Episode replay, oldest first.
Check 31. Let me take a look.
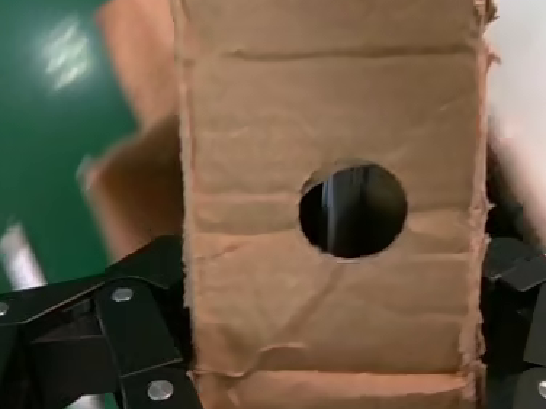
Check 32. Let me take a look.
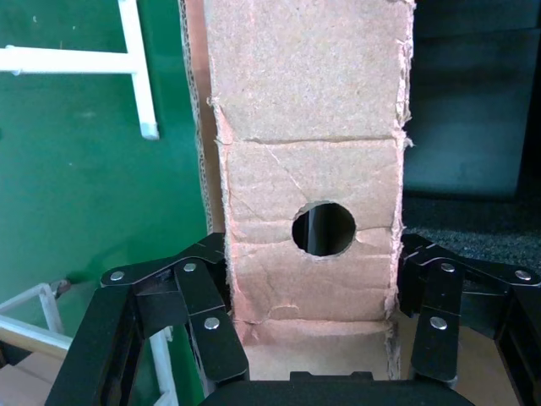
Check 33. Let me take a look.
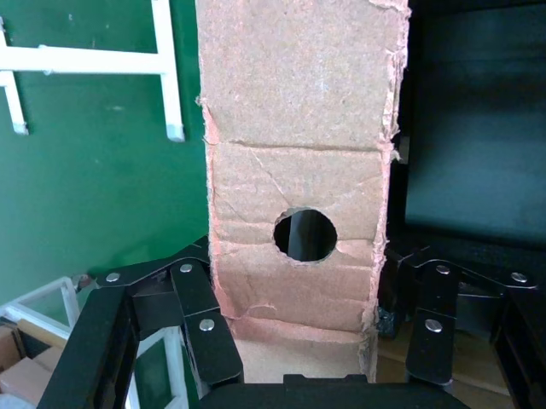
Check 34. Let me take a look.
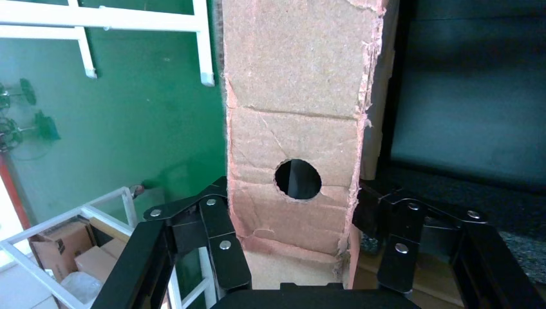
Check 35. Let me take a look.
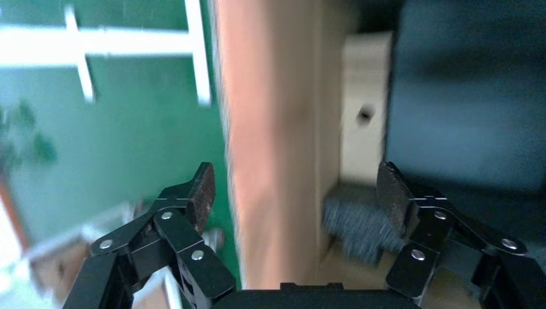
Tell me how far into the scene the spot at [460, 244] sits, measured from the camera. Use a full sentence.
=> From where the picture was taken, the spot at [460, 244] is about 4.0 inches away.
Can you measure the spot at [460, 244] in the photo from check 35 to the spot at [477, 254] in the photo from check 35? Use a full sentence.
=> The distance from the spot at [460, 244] in the photo from check 35 to the spot at [477, 254] in the photo from check 35 is 0.2 inches.
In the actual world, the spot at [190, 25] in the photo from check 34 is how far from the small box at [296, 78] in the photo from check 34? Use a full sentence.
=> The distance from the spot at [190, 25] in the photo from check 34 to the small box at [296, 78] in the photo from check 34 is 44.7 inches.
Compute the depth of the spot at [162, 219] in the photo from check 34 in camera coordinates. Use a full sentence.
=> From the lens, the spot at [162, 219] in the photo from check 34 is about 4.4 inches away.
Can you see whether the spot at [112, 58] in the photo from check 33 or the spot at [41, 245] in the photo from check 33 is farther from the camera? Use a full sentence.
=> Between the spot at [112, 58] in the photo from check 33 and the spot at [41, 245] in the photo from check 33, the one lying at greater depth is the spot at [41, 245] in the photo from check 33.
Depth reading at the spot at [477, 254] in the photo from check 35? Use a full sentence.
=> The spot at [477, 254] in the photo from check 35 sits 3.8 inches from the camera.
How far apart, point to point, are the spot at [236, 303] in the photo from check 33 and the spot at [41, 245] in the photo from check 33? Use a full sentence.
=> The Euclidean distance from the spot at [236, 303] in the photo from check 33 to the spot at [41, 245] in the photo from check 33 measures 90.3 inches.
